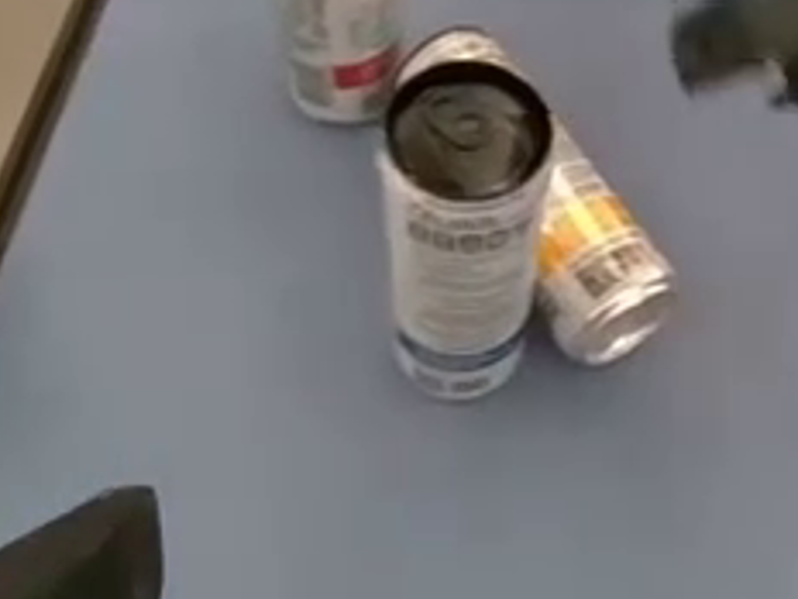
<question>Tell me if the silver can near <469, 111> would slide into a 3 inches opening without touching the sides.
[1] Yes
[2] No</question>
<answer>[1] Yes</answer>
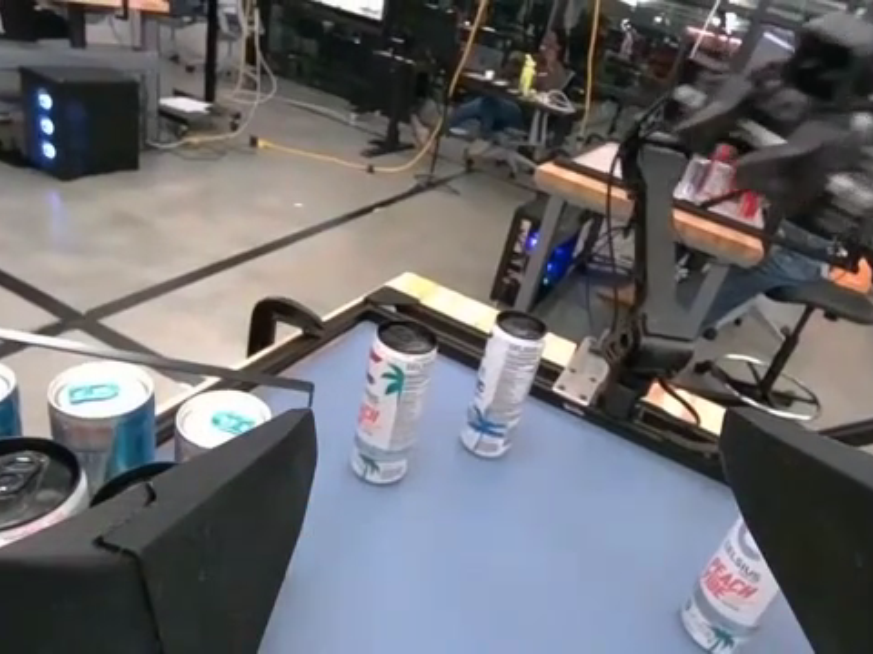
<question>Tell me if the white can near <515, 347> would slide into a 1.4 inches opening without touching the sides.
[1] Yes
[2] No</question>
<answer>[2] No</answer>
